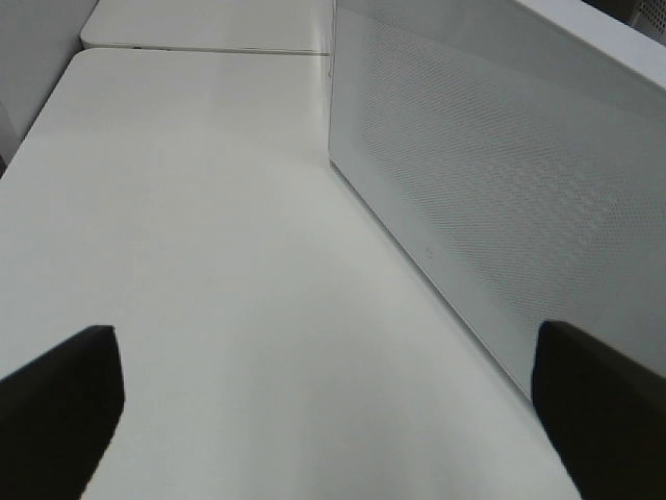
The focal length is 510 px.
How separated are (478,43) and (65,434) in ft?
0.933

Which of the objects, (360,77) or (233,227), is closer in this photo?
(360,77)

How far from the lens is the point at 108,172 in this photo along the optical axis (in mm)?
523

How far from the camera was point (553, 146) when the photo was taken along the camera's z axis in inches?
10.95

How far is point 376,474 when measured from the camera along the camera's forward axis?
33.7 cm

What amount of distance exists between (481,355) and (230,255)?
225 mm

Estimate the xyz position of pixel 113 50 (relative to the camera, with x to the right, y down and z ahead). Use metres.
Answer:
(-0.283, -0.230, 0.675)

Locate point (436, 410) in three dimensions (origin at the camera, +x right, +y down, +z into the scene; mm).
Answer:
(75, 130, 366)

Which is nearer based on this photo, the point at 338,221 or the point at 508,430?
the point at 508,430

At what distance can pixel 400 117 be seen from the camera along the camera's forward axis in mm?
396

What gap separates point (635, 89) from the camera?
228 mm

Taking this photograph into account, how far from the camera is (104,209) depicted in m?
0.488

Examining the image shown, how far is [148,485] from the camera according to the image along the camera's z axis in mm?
329

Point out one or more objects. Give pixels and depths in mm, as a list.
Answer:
- white table [209,261]: 450 mm

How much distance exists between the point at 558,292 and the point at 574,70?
0.131 meters

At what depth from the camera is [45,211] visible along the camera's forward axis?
0.484 meters

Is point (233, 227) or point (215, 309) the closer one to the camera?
point (215, 309)

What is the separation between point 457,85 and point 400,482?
0.257 metres
